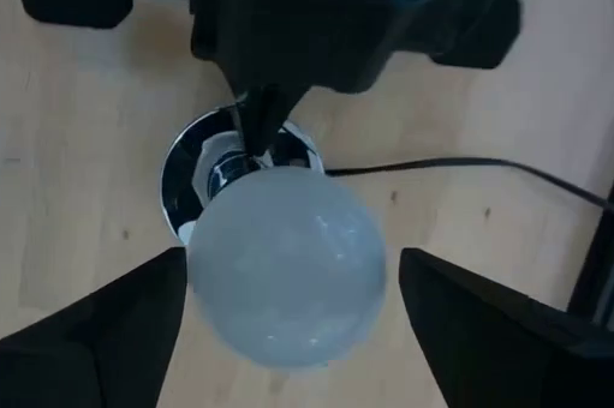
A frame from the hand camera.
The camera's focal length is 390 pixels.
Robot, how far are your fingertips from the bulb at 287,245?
1.0 cm.
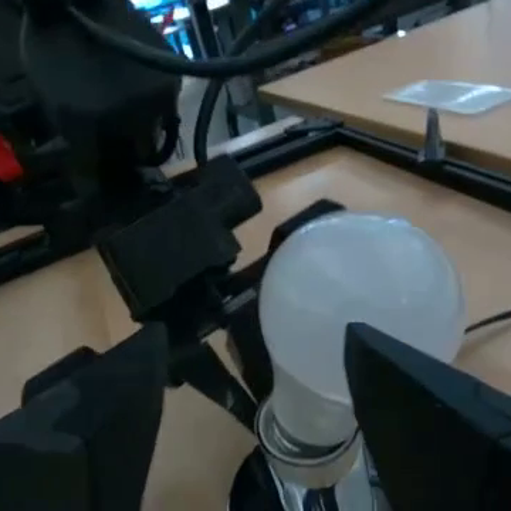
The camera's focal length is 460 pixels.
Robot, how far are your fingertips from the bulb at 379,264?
4.8 cm.
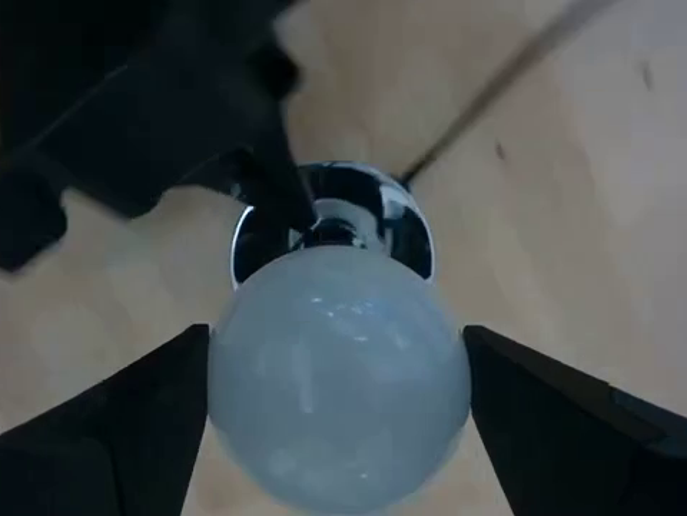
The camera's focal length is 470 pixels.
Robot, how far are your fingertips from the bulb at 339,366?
1.8 cm.
